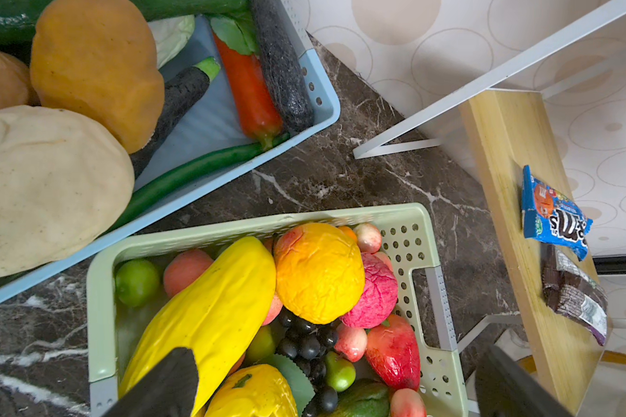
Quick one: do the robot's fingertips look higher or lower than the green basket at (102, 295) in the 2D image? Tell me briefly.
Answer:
In the 2D image, the robot's fingertips appear lower than the green basket at (102, 295).
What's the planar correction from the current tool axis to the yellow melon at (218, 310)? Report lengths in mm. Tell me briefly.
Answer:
Go 69 millimeters to the left and 62 millimeters down.
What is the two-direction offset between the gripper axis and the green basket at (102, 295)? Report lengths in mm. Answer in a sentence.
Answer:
Move the gripper 119 millimeters to the left and 32 millimeters down.
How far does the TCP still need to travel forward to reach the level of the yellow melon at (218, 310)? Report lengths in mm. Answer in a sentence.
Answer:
In the pointing direction, the distance still to close between the jaws and the yellow melon at (218, 310) is 80 millimeters.
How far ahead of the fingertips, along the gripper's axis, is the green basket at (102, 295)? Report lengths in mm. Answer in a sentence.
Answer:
The fingertips would draw level with the green basket at (102, 295) after a forward move of 63 millimeters.
